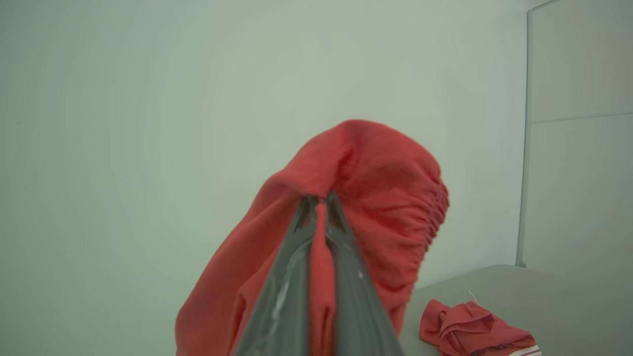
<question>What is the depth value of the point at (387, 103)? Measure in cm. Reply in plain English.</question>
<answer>The image puts the point at (387, 103) at a depth of 71.6 centimeters.</answer>
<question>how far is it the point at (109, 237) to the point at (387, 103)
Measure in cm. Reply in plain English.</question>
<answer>The segment joining the point at (109, 237) and the point at (387, 103) has a length of 75.2 centimeters.</answer>
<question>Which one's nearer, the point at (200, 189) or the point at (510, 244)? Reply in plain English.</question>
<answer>Of the point at (510, 244) and the point at (200, 189), the one nearer the lens is the point at (200, 189).</answer>
